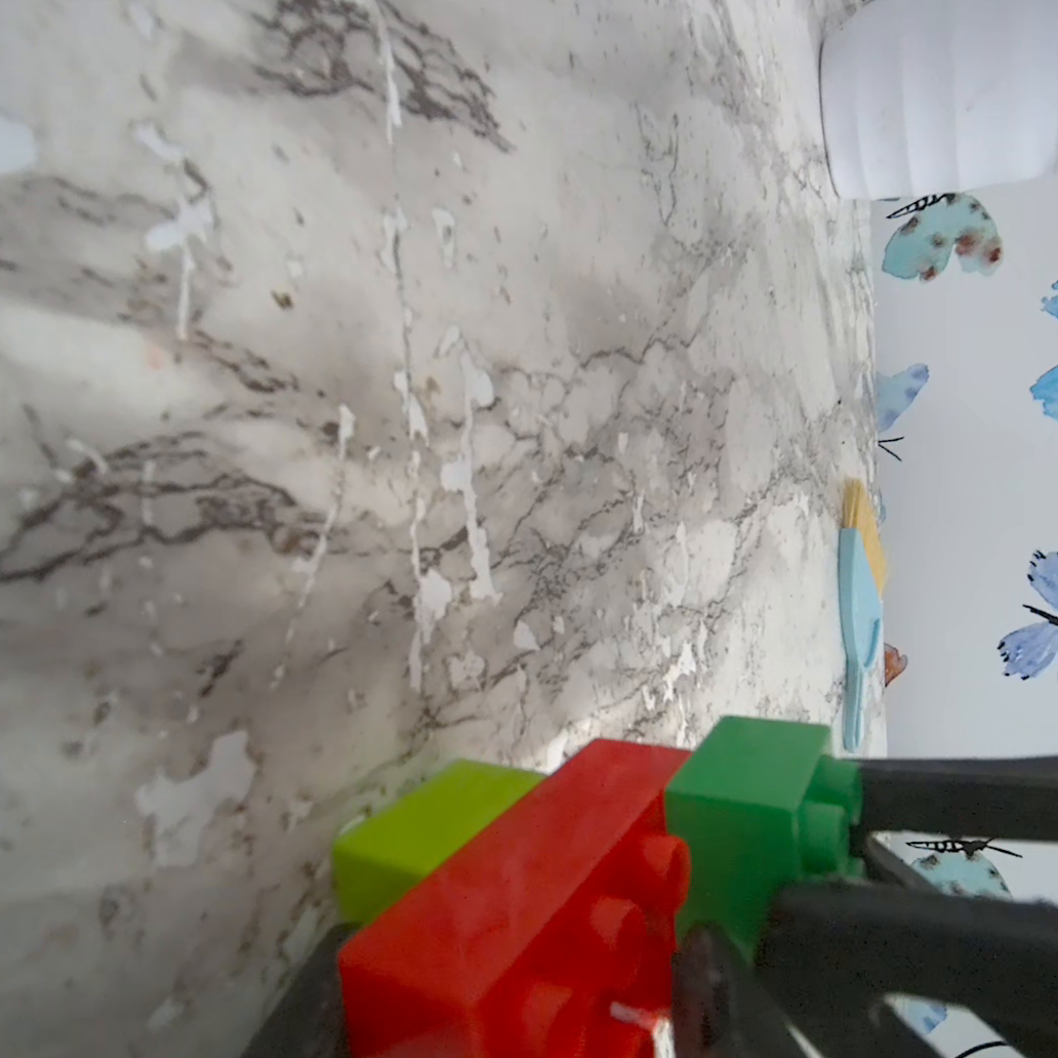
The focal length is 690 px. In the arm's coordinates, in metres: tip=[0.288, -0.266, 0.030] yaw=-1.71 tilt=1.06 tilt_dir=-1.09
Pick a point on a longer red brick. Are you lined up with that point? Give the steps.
Longer red brick: pixel (516, 926)
Where the gripper would land if lowered straight down: (402, 917)
Error right in the picture: about -0.020 m (measured parallel to the ground, though from here the point appears right of the landing spot)
Error up in the picture: about 0.013 m
Picture right, in the arm's axes = (cos(yaw), sin(yaw)) = (cos(-1.71), sin(-1.71)) = (-0.139, -0.990)
Picture up, in the arm's axes = (-sin(yaw), cos(yaw)) = (0.990, -0.139)
Move = error right * picture right + error up * picture up = -0.020 * (-0.139, -0.990) + 0.013 * (0.990, -0.139) = (0.016, 0.018) m
Goal = tip + move = (0.288, -0.266) + (0.016, 0.018) = (0.304, -0.248) m
Length of the move = sqrt(0.016^2 + 0.018^2) = 0.024 m
Lined up (within 0.02 m)? 0.024 >= 0.02, so no
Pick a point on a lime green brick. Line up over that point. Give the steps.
Lime green brick: pixel (420, 841)
Where the gripper would land if lowered straight down: (402, 917)
Error right in the picture: about -0.012 m (measured parallel to the ground, though from here the point appears right of the landing spot)
Error up in the picture: about 0.016 m
Picture right, in the arm's axes = (cos(yaw), sin(yaw)) = (cos(-1.71), sin(-1.71)) = (-0.139, -0.990)
Picture up, in the arm's axes = (-sin(yaw), cos(yaw)) = (0.990, -0.139)
Move = error right * picture right + error up * picture up = -0.012 * (-0.139, -0.990) + 0.016 * (0.990, -0.139) = (0.018, 0.010) m
Goal = tip + move = (0.288, -0.266) + (0.018, 0.010) = (0.306, -0.256) m
Length of the move = sqrt(0.018^2 + 0.010^2) = 0.021 m
Lined up already (within 0.02 m)? 0.021 >= 0.02, so no
